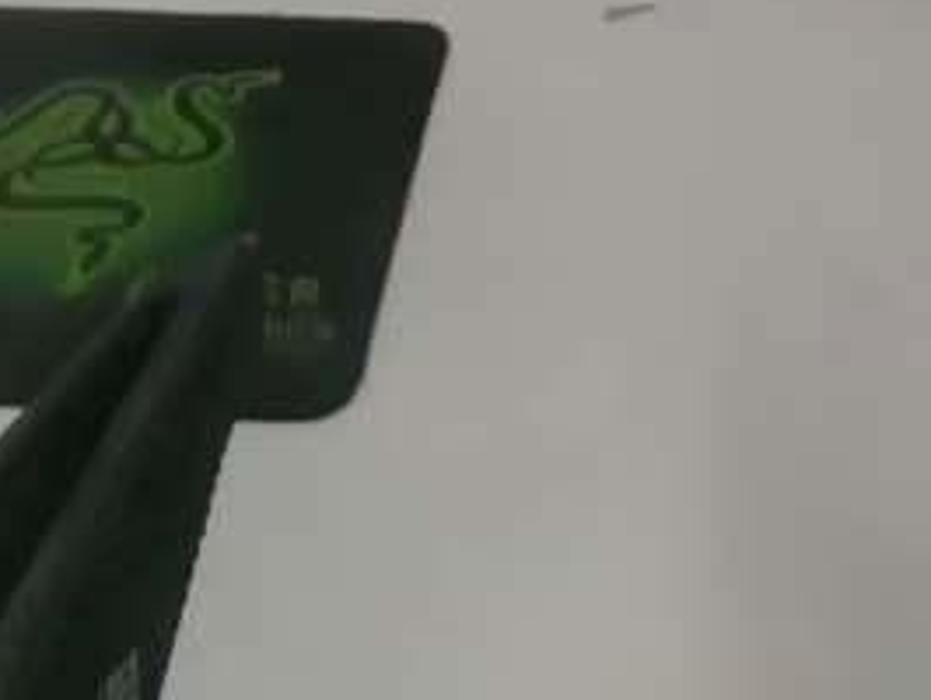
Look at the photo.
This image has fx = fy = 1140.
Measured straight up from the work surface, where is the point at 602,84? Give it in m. The point at 602,84 is 0.000 meters above the work surface.
